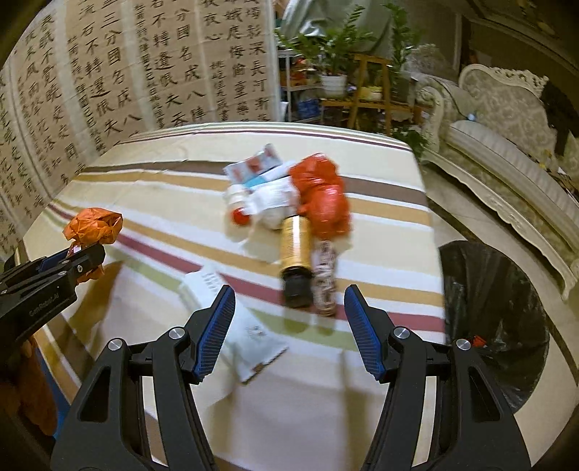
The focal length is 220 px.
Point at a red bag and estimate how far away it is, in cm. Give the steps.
Pixel: (318, 183)
Edges: (300, 201), (343, 191)
Span in pixels = sqrt((343 - 300)^2 + (201 - 191)^2) = 44 px
True span: about 3.9 cm
Depth = focal length * true span / span in pixels = 220 * 3.9 / 44 = 19.5 cm
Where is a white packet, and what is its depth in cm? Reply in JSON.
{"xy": [250, 347], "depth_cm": 13.0}
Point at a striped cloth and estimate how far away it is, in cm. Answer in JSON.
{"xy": [310, 411], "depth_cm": 9.9}
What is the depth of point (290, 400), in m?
0.10
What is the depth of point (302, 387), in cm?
11.0
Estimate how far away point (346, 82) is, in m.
1.00
